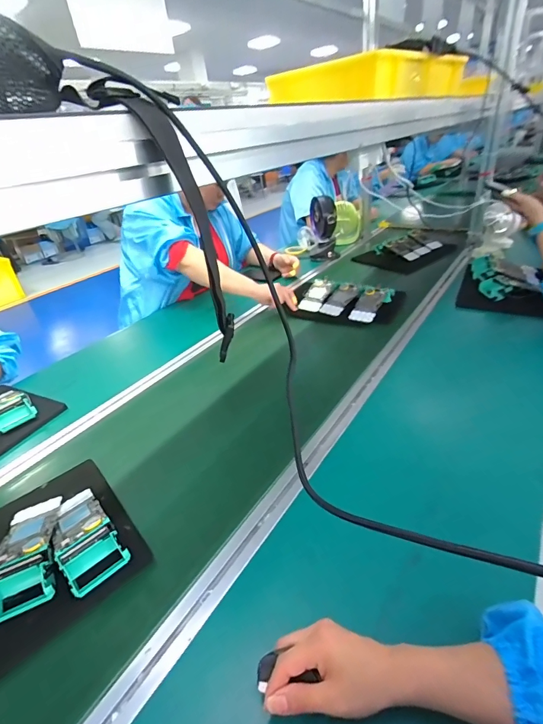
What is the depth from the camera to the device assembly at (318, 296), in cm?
115.2
